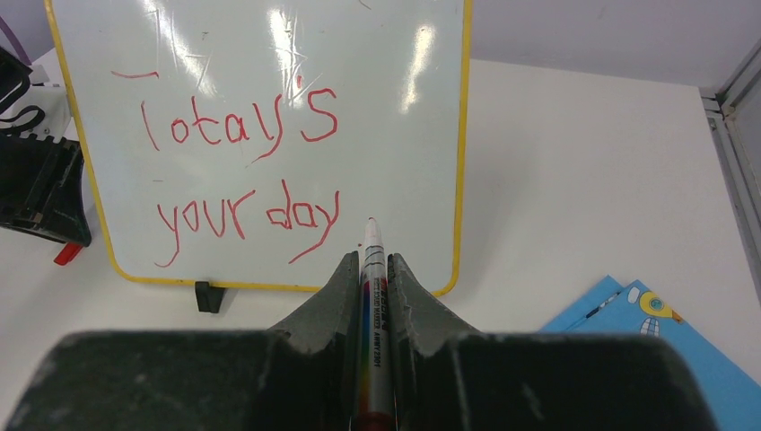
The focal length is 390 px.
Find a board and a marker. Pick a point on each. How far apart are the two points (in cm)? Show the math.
Board: at (270, 111), depth ≈ 32.9 cm
Marker: at (373, 356), depth ≈ 9.5 cm
Difference across the image ≈ 15.3 cm
Depth difference = 32.9 − 9.5 = 23.4 cm
Total distance = √(difference across the image² + depth difference²) = √(15.3² + 23.4²) = 28.0 cm
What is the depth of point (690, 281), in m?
0.386
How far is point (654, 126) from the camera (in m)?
0.521
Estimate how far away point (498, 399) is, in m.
0.030
